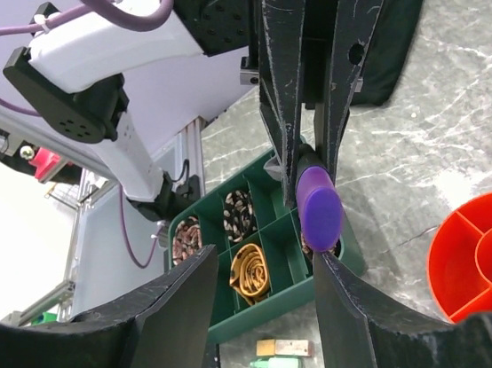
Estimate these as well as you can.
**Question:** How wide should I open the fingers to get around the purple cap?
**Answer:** 0.6 inches

